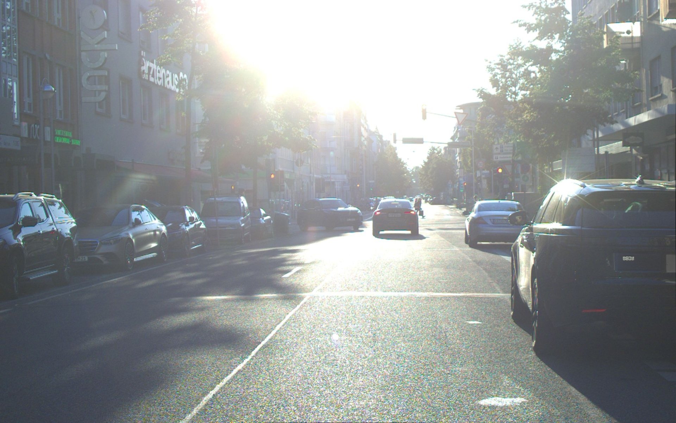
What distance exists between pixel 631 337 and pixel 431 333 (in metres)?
2.59

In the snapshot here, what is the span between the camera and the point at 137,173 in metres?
44.9

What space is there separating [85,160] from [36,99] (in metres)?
2.21

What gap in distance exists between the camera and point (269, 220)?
48.2 m

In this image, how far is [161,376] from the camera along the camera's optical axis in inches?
408

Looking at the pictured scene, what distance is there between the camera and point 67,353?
39.7 ft

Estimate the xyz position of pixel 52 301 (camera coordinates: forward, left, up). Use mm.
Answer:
(19199, 4514, -1486)

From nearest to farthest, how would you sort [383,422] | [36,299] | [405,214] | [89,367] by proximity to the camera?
[383,422], [89,367], [36,299], [405,214]

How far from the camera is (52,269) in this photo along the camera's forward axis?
21.8 meters

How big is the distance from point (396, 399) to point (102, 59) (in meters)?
33.4

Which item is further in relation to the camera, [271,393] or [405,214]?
[405,214]

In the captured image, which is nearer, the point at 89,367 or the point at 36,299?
the point at 89,367

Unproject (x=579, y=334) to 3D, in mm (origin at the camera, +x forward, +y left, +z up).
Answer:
(11309, -2282, -1185)

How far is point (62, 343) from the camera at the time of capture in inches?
521

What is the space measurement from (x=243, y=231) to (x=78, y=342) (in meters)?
29.1

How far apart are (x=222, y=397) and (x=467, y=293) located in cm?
982

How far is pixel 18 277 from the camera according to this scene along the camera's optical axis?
65.1 ft

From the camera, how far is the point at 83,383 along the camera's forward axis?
33.1ft

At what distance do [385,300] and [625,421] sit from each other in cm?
879

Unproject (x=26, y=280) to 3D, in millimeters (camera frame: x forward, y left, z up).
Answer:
(20103, 5150, -1211)

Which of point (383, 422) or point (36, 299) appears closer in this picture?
point (383, 422)

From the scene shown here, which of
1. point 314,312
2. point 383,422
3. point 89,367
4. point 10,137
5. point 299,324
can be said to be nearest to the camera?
point 383,422

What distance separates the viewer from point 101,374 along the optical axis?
10.5 metres
